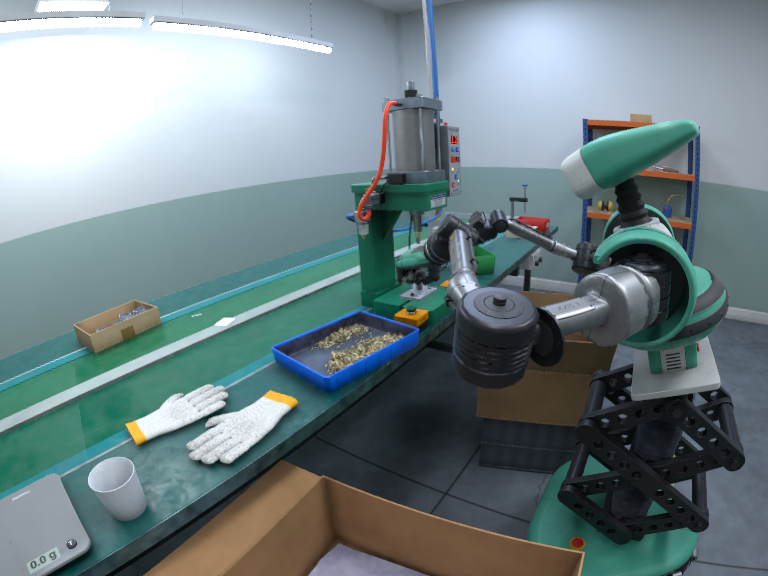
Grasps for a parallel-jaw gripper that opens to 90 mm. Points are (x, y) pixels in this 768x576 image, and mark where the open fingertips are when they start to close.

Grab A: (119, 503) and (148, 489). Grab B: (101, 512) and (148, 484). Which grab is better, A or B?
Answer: B

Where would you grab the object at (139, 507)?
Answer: [[102, 511], [148, 487]]

